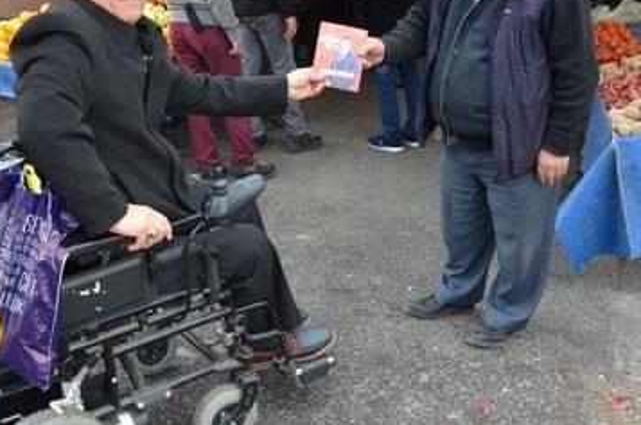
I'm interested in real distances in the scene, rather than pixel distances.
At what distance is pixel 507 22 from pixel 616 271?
193 centimetres

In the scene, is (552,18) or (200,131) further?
(200,131)

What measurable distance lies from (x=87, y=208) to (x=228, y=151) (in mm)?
3986

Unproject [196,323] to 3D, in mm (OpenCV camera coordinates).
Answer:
(-410, 368, 2826)

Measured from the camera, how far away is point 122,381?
11.5 feet

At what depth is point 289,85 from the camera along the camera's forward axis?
124 inches

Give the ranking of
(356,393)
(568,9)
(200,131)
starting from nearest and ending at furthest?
(568,9) → (356,393) → (200,131)

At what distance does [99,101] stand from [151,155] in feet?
0.91

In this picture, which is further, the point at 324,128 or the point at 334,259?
the point at 324,128

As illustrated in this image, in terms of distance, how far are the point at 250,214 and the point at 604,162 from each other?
5.80 feet

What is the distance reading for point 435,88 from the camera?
3.32 m

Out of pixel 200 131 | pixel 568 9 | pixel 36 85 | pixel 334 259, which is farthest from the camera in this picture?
pixel 200 131

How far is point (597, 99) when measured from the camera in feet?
15.1

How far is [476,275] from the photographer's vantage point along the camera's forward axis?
3814 millimetres

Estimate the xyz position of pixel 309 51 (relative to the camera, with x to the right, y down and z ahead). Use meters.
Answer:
(-0.11, -1.65, 8.46)

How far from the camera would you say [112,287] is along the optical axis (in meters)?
2.64

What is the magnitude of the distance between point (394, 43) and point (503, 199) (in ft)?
2.63

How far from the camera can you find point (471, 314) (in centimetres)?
397

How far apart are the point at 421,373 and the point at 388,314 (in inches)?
20.2

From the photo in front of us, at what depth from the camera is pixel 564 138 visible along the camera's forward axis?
10.2ft

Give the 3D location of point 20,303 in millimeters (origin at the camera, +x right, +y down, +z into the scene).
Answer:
(-869, 264, 2489)

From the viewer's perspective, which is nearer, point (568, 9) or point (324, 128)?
point (568, 9)

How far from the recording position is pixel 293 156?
6.15m
